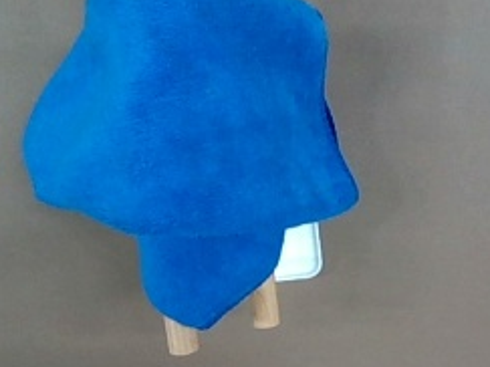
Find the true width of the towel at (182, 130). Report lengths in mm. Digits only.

147

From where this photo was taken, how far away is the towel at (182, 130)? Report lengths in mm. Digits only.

358

